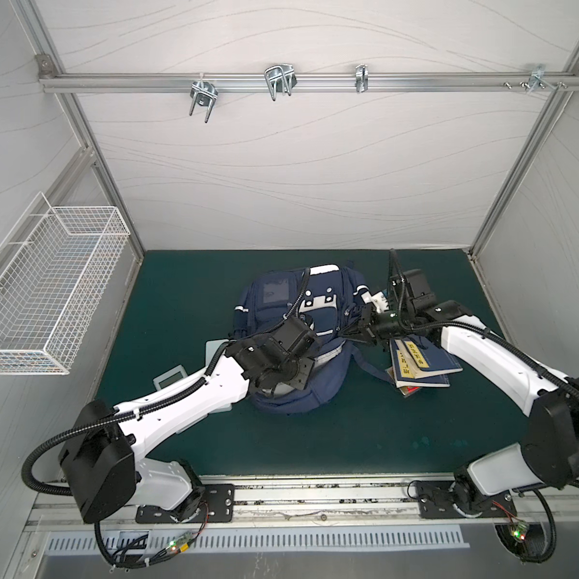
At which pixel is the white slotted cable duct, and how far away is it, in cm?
(446, 534), 72.5 cm
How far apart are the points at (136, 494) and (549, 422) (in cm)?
53.6
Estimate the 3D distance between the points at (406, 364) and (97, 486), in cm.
73.7
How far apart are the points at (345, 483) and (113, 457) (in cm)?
56.0
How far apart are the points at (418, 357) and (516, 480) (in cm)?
38.7
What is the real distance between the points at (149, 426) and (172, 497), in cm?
25.1
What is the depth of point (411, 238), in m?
1.239
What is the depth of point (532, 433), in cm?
46.4
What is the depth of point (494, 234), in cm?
119.0
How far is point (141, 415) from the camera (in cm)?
44.0
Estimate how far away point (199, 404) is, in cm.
48.1
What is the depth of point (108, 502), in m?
0.420
